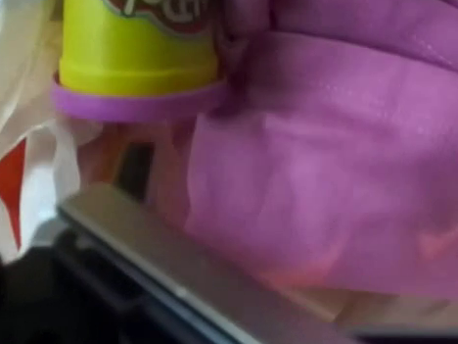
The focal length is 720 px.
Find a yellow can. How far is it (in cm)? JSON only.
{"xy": [140, 55], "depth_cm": 17.5}
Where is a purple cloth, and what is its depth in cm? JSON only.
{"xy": [371, 148], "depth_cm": 18.5}
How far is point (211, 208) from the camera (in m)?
0.194
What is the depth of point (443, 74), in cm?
18.1
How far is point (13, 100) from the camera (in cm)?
19.5
